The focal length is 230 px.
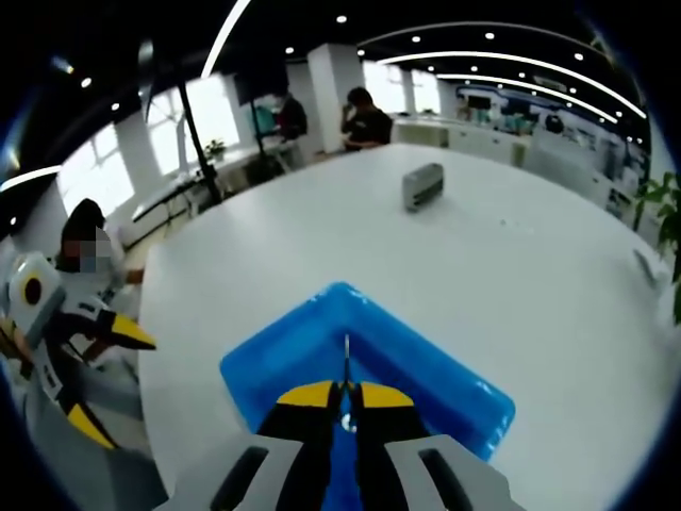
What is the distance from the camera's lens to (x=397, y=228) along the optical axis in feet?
1.14

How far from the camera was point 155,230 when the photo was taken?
116.54 inches

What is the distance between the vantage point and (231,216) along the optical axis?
502 millimetres

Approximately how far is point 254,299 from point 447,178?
534 mm

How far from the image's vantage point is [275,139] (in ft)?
6.75

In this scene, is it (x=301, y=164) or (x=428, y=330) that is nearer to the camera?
(x=428, y=330)

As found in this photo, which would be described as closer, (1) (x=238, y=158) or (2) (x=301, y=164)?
(1) (x=238, y=158)

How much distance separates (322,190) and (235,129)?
12.438 ft

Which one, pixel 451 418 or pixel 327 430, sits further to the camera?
pixel 451 418

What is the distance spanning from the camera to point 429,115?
12.063ft

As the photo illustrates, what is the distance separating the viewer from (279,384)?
17.3cm

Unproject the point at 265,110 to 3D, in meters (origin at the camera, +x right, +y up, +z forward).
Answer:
(-0.628, 1.297, 1.408)

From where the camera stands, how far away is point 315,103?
3.36 metres

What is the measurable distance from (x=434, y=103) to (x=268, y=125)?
5.07 meters

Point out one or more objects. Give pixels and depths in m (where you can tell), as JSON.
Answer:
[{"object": "tweezers", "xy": [347, 366]}, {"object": "blue container", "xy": [276, 366], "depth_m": 0.176}]

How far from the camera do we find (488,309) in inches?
8.06

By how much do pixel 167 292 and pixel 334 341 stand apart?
31.6 centimetres

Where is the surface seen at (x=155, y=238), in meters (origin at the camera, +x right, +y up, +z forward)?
(-3.006, 0.519, 2.685)
